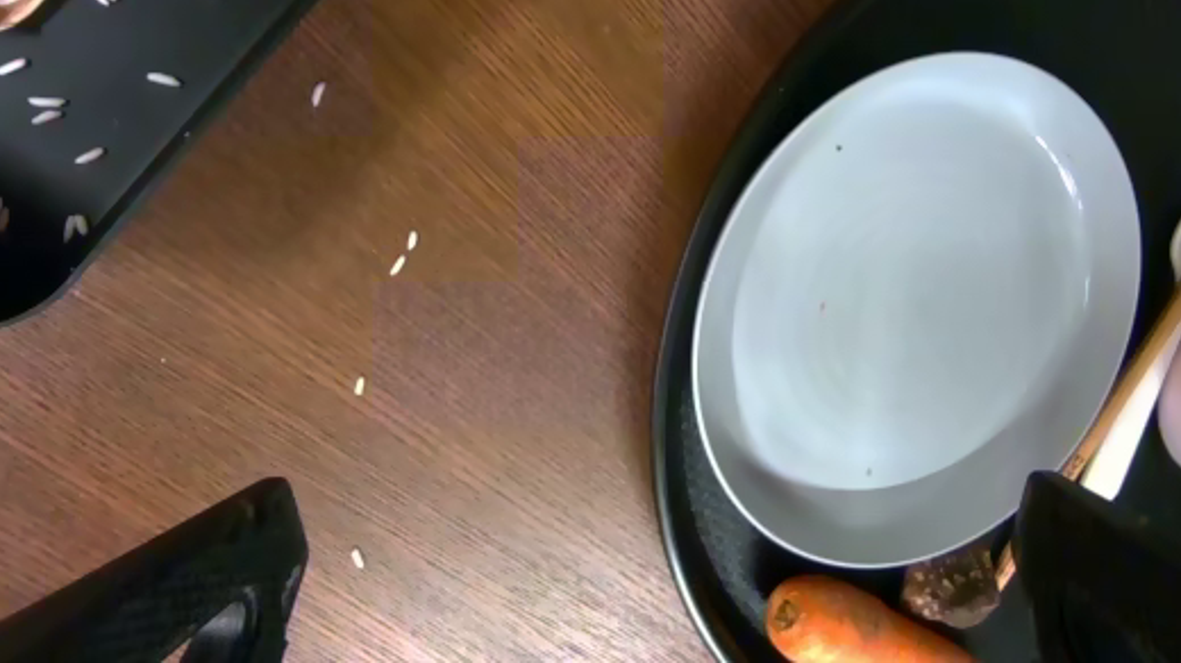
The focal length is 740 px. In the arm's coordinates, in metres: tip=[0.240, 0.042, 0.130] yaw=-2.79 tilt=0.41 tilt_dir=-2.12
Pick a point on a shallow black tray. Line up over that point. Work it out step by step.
Shallow black tray: at (166, 53)
Spot straight below the gripper: (514, 272)
Offset right in the picture ≈ -0.085 m
Offset up in the picture ≈ 0.064 m
Picture right, in the arm's axes = (cos(yaw), sin(yaw)) = (cos(-2.79), sin(-2.79)) = (-0.939, -0.344)
Picture up, in the arm's axes = (-sin(yaw), cos(yaw)) = (0.344, -0.939)
Move = offset right × picture right + offset up × picture up = -0.085 × (-0.939, -0.344) + 0.064 × (0.344, -0.939) = (0.102, -0.031) m
Goal = tip + move = (0.240, 0.042) + (0.102, -0.031) = (0.342, 0.011) m
Distance to move = √(0.102² + (-0.031)²) = 0.107 m
Already lined up (within 0.02 m)? 0.107 ≥ 0.02, so no
